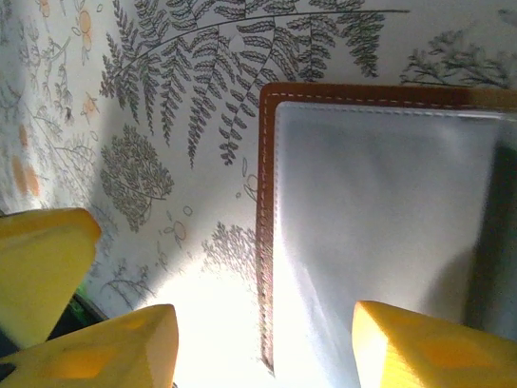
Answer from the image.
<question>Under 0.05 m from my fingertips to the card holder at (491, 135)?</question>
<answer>no</answer>
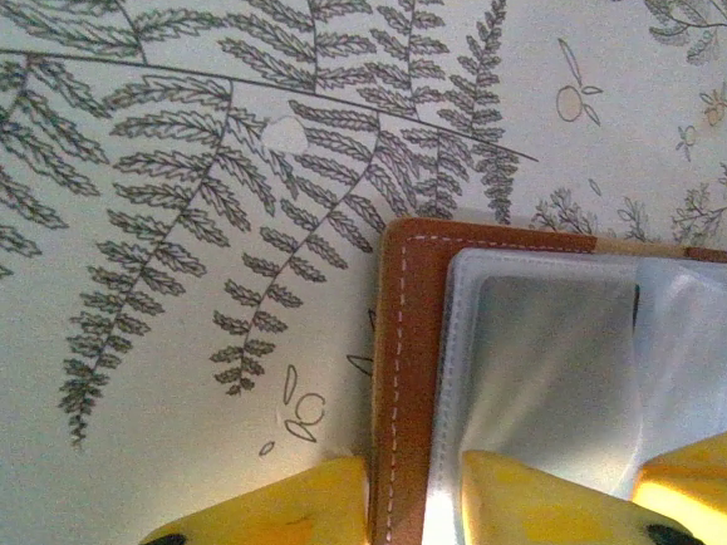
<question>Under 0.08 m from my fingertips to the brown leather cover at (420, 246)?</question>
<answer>yes</answer>
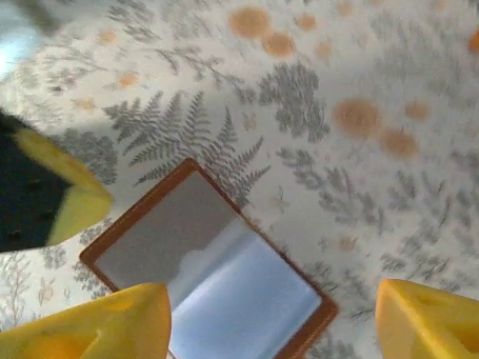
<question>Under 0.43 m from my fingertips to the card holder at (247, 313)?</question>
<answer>yes</answer>
